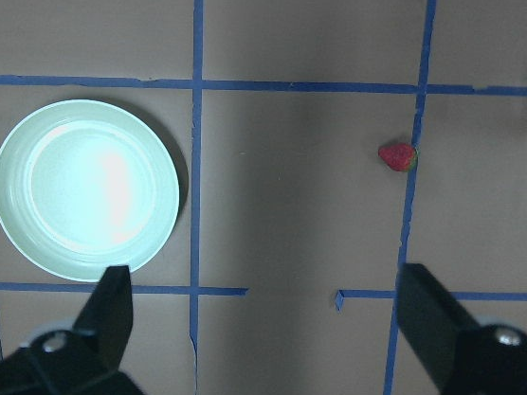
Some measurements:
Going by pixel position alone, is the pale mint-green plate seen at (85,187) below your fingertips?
No.

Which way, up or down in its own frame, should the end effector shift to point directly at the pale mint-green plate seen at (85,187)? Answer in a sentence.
For pointing at the pale mint-green plate seen at (85,187), the required vertical shift in gripper coordinates is down.

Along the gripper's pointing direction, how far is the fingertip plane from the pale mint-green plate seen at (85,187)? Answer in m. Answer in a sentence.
Counting only the direction the gripper points, the pale mint-green plate is ahead of the jaw tips by 0.323 metres.

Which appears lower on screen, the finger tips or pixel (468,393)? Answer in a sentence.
In the camera image, pixel (468,393) appears lower than the finger tips.

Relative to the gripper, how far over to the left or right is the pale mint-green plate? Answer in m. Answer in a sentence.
Compared with the fingertips, the pale mint-green plate sits off to the side by 0.179 metres to the left.

